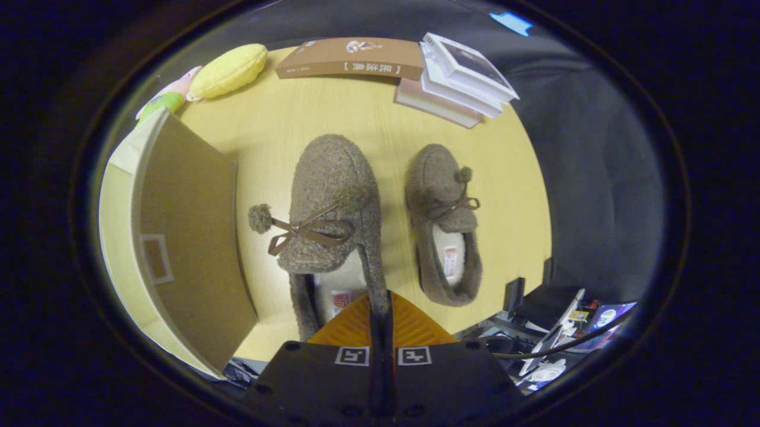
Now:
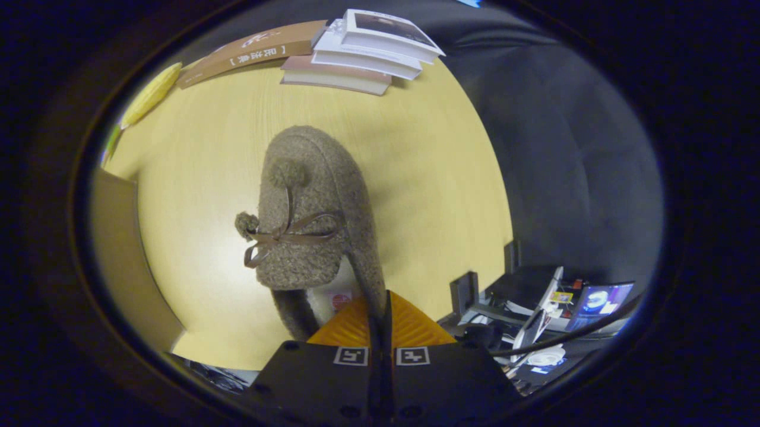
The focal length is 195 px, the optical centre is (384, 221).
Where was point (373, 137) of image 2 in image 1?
[468, 165]
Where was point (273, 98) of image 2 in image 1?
[389, 116]
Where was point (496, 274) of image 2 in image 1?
[535, 285]
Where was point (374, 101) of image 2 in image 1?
[465, 133]
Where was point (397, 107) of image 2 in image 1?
[481, 140]
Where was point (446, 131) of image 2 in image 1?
[513, 163]
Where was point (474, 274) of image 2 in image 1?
[523, 279]
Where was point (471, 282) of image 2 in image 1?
[519, 287]
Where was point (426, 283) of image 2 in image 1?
[490, 282]
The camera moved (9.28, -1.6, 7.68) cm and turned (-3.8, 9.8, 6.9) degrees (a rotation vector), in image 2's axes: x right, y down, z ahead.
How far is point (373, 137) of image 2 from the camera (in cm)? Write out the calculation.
In image 1: (468, 165)
Lens distortion: too large to triangulate
Depth ~ 24.2 cm
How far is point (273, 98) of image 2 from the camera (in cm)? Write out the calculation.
In image 1: (389, 116)
Lens distortion: too large to triangulate
Depth ~ 18.6 cm
